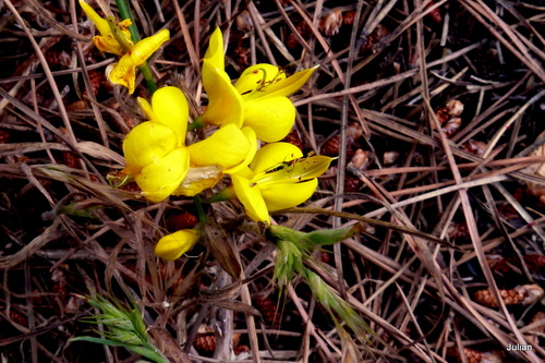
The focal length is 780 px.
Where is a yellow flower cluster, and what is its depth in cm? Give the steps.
Position in the image: (219, 144)
Edge pixels: (80, 2), (306, 198)
Size in the image = sqrt((306 - 80)**2 + (198 - 2)**2) = 299 px
Physical size ~ 7.0 cm
Distance = focal length * physical size / size in the image = 780 * 7.0 / 299 = 18.3 cm
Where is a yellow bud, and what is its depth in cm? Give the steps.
Position in the image: (177, 243)
Edge pixels: (155, 254), (200, 232)
Size in the image = sqrt((200 - 155)**2 + (254 - 232)**2) = 50 px
Physical size ~ 1.2 cm
Distance = focal length * physical size / size in the image = 780 * 1.2 / 50 = 18.7 cm
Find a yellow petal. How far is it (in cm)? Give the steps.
Position in the image: (294, 171)
Edge pixels: (252, 180), (332, 159)
Size in the image = sqrt((332 - 252)**2 + (180 - 159)**2) = 83 px
Physical size ~ 2.1 cm
Distance = focal length * physical size / size in the image = 780 * 2.1 / 83 = 19.7 cm
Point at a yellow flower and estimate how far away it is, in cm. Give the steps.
Position in the image: (250, 95)
Edge pixels: (203, 70), (294, 118)
Size in the image = sqrt((294 - 203)**2 + (118 - 70)**2) = 103 px
Physical size ~ 2.5 cm
Distance = focal length * physical size / size in the image = 780 * 2.5 / 103 = 18.9 cm
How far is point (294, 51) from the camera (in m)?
0.259
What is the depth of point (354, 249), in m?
0.248
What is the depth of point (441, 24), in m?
0.268
